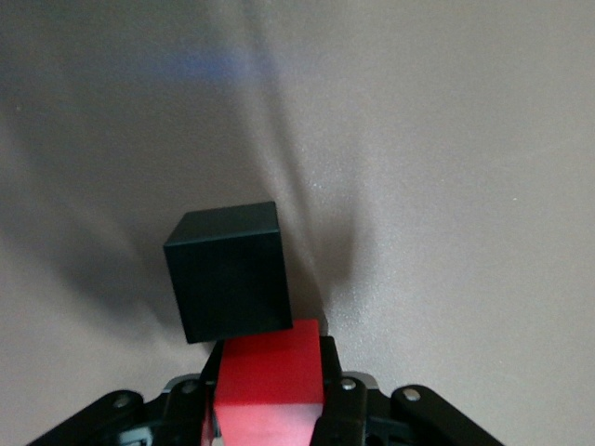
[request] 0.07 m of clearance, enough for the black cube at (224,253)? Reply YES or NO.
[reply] YES
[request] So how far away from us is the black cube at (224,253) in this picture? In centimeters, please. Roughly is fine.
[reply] 11 cm
